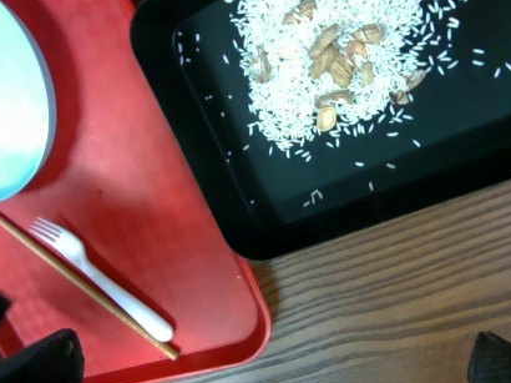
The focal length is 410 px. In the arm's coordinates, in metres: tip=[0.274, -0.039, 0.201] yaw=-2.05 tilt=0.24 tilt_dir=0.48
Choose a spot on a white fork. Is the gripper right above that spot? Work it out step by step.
White fork: pixel (59, 238)
Going straight down, the gripper lands at: (334, 169)
Offset right in the picture ≈ -0.241 m
Offset up in the picture ≈ -0.076 m
Picture right, in the arm's axes = (cos(yaw), sin(yaw)) = (cos(-2.05), sin(-2.05)) = (-0.461, -0.887)
Picture up, in the arm's axes = (-sin(yaw), cos(yaw)) = (0.887, -0.461)
Move = offset right × picture right + offset up × picture up = -0.241 × (-0.461, -0.887) + (-0.076) × (0.887, -0.461) = (0.044, 0.249) m
Goal = tip + move = (0.274, -0.039) + (0.044, 0.249) = (0.318, 0.210) m
Length of the move = √(0.044² + 0.249²) = 0.253 m
Lined up (within 0.02 m)? 0.253 ≥ 0.02, so no
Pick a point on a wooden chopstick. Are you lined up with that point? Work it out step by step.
Wooden chopstick: pixel (20, 235)
Going straight down, the gripper lands at: (334, 169)
Offset right in the picture ≈ -0.285 m
Offset up in the picture ≈ -0.077 m
Picture right, in the arm's axes = (cos(yaw), sin(yaw)) = (cos(-2.05), sin(-2.05)) = (-0.461, -0.887)
Picture up, in the arm's axes = (-sin(yaw), cos(yaw)) = (0.887, -0.461)
Move = offset right × picture right + offset up × picture up = -0.285 × (-0.461, -0.887) + (-0.077) × (0.887, -0.461) = (0.063, 0.288) m
Goal = tip + move = (0.274, -0.039) + (0.063, 0.288) = (0.337, 0.249) m
Length of the move = √(0.063² + 0.288²) = 0.295 m
Lined up (within 0.02 m)? 0.295 ≥ 0.02, so no
